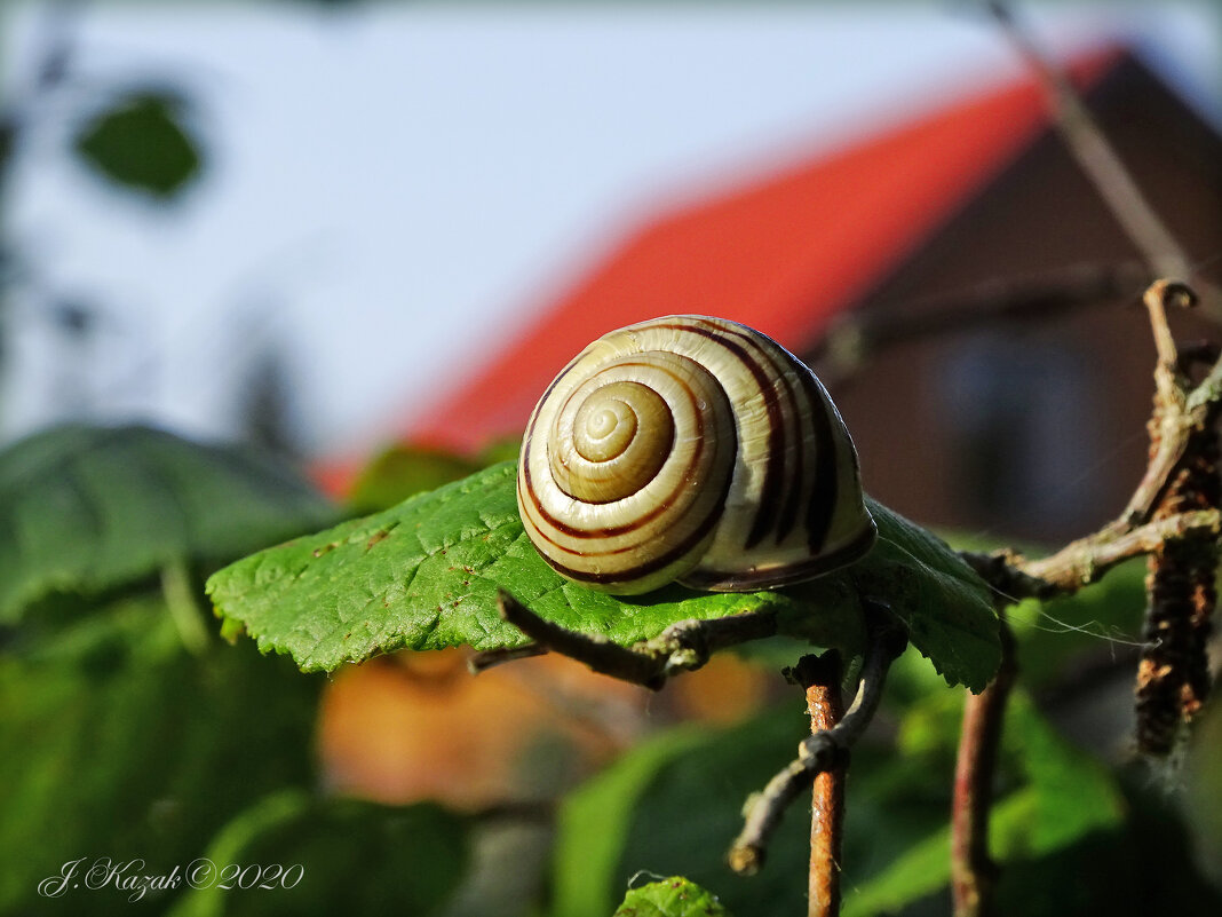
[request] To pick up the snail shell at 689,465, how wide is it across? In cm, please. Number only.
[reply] 2.3
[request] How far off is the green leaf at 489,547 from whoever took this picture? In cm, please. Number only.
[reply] 12.6
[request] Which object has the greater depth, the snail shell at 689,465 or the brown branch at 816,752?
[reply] snail shell
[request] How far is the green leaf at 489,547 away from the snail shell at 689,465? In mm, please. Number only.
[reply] 15
